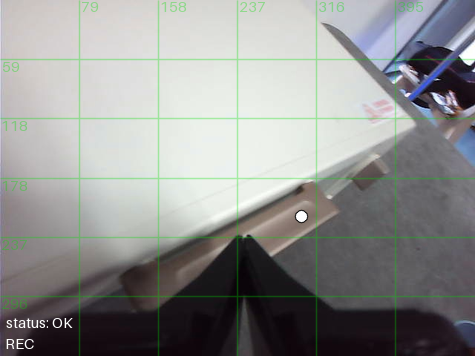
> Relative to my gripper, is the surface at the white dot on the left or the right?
right
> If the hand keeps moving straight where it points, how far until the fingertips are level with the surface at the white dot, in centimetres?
7.8 cm
